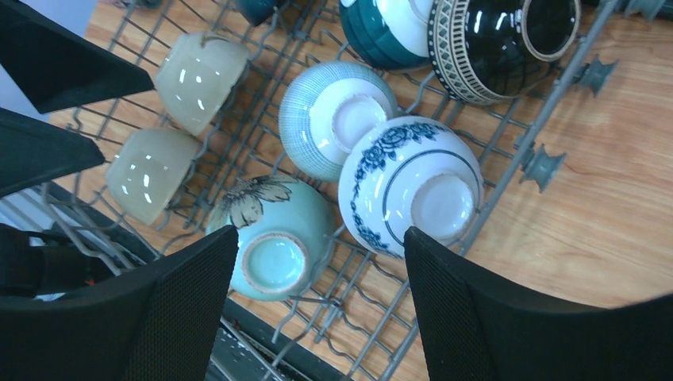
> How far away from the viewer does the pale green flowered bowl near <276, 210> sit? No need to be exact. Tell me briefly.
Looks like 11in.
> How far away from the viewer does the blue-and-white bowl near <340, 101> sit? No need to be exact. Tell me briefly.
Looks like 10in.
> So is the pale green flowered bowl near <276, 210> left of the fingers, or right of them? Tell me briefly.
It's left for the pale green flowered bowl near <276, 210>.
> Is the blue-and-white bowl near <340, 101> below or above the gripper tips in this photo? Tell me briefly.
In the photo, the blue-and-white bowl near <340, 101> is above the gripper tips.
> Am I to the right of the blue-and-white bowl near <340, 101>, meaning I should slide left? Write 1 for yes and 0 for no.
0
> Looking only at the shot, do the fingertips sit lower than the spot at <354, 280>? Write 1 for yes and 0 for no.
0.
